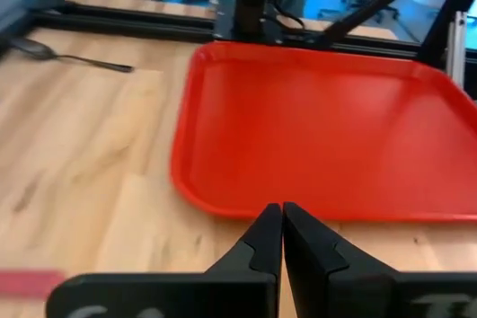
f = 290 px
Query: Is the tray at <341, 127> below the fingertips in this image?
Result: No.
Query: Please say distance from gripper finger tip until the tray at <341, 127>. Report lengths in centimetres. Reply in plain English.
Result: The straight-line distance between the gripper tips and the tray at <341, 127> is 32.6 cm.
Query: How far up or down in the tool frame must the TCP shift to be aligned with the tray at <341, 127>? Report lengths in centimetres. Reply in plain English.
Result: In the gripper's own frame, the vertical correction needed to align with the tray at <341, 127> is 3.4 cm down.
